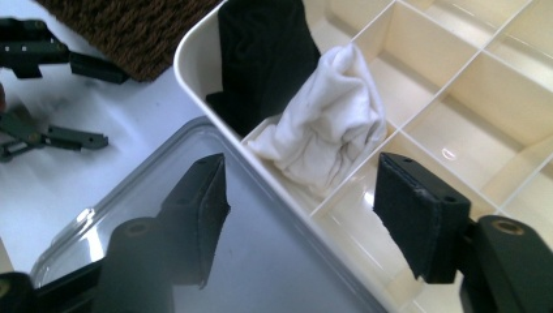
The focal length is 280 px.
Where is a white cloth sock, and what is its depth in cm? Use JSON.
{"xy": [328, 133], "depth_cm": 15.3}
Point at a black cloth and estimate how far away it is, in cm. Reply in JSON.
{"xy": [269, 51], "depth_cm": 14.9}
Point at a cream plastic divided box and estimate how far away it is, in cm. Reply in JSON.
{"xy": [458, 54], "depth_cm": 16.2}
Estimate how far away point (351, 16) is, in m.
0.215
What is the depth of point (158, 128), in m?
0.236
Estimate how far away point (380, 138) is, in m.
0.144
